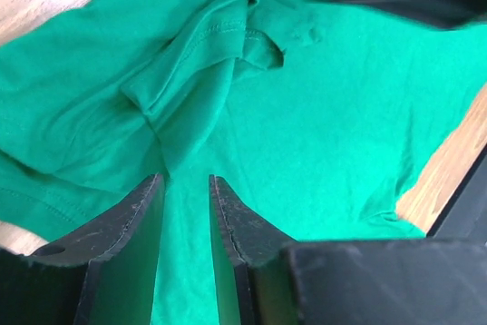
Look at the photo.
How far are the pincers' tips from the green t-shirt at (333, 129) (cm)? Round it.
20

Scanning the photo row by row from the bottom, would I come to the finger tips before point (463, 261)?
no

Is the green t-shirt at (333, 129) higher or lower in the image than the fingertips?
higher

